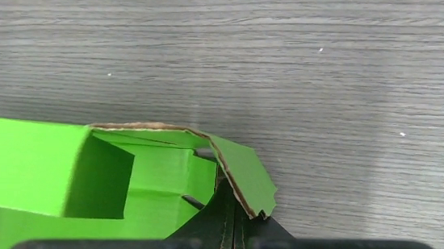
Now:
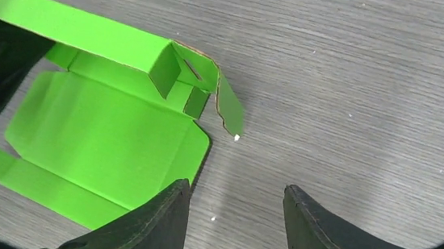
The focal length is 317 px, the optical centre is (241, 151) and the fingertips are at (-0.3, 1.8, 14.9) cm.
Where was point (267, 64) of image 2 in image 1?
[255, 88]
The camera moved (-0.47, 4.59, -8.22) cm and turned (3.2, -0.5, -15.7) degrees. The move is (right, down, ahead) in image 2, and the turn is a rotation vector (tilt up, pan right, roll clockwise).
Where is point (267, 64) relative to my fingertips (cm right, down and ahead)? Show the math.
In image 1: (255, 88)
Lens distortion: small
Corrected for the turn = (255, 88) rotated by (-3.2, 0.5, 15.7) degrees = (272, 112)
Shift in y = 112 - 64 = 48 px
Pixels from centre = 112 - 151 = -39 px
Depth = (focal length * move down - pixels from centre * move ahead) / shift = (317 * 4.59 - (-39) * (-8.22)) / 48 = (1455.03 - 320.58) / 48 = 1134.45 / 48 = 23.6 cm
Right of the camera = (x - centre x) * depth / focal length = (267 - 241) * 23.6 / 317 = 1.9 cm
Down from the camera = (y - centre y) * depth / focal length = (64 - 151) * 23.6 / 317 = -6.5 cm
Offset = (right, down, depth) - fingertips = (1.9, -6.5, 23.6) - (-0.3, 1.8, 14.9) = (2.2, -8.3, 8.7) cm
Is that point where the fingertips would close? no
